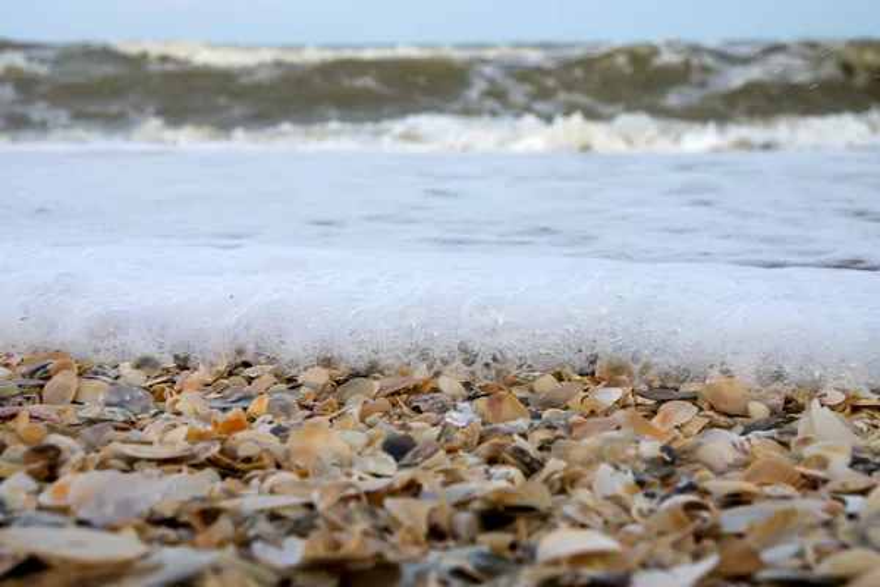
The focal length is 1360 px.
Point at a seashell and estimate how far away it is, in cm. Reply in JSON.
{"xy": [766, 512], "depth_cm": 53.4}
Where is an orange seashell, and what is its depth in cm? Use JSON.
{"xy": [773, 473], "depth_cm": 57.2}
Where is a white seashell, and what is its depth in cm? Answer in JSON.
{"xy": [574, 545], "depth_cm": 49.4}
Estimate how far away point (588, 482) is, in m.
0.569
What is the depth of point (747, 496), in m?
0.554
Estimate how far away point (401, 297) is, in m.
0.805
